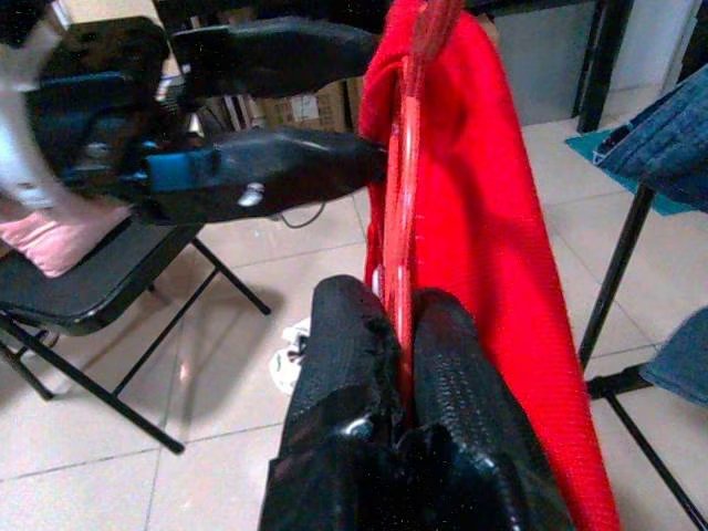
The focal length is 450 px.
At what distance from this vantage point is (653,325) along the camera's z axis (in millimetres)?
960

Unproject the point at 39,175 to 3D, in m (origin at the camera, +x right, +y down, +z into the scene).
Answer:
(-0.095, -0.026, 0.134)

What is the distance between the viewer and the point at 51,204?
0.142m

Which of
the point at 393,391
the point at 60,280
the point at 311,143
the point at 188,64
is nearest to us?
the point at 393,391

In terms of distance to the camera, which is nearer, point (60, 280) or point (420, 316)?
point (420, 316)

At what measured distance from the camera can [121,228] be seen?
93.3 centimetres

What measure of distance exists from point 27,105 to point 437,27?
121mm

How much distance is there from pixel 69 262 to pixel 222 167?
2.964ft

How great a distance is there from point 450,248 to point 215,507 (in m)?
0.903

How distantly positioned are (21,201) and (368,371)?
0.141 metres

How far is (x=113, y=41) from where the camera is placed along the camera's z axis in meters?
0.149

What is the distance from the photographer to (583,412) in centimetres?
9.3

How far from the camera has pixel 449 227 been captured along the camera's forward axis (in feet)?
0.423

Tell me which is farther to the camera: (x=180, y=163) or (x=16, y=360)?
(x=16, y=360)

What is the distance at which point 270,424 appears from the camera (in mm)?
928

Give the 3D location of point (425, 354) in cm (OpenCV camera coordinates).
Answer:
(1.1, 1.5, 6.9)

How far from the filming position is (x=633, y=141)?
418 mm

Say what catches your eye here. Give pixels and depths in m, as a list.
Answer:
- black chair (77, 288): 0.824 m
